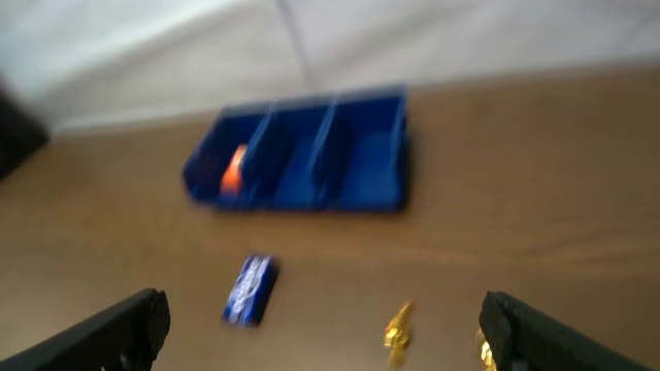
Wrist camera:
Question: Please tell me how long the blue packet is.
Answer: 3 inches

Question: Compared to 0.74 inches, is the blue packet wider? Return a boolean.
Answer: True

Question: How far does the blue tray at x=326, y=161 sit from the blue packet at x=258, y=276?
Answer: 6 inches

